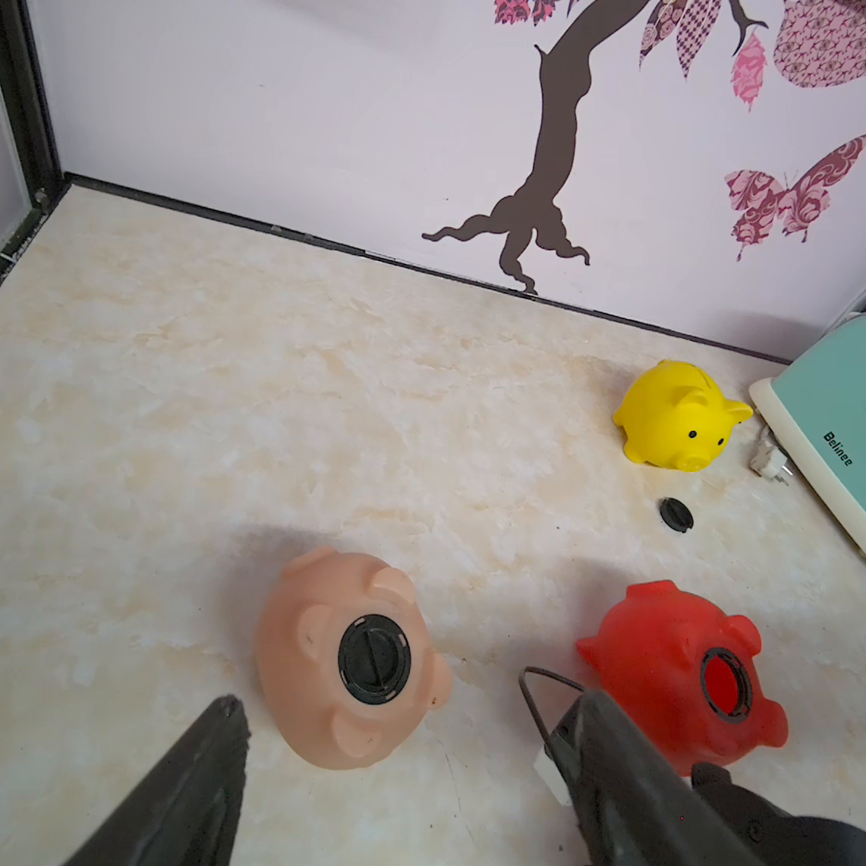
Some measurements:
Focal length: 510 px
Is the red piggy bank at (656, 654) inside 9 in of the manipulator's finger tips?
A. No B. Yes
A. No
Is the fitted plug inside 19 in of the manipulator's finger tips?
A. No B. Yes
B. Yes
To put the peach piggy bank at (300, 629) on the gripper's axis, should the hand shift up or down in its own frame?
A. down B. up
A. down
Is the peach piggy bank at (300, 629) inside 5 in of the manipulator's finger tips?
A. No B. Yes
A. No
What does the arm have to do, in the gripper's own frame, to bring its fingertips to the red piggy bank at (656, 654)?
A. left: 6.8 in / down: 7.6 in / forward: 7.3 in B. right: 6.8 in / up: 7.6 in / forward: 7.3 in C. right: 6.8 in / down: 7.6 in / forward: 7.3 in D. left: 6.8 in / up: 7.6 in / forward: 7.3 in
C. right: 6.8 in / down: 7.6 in / forward: 7.3 in
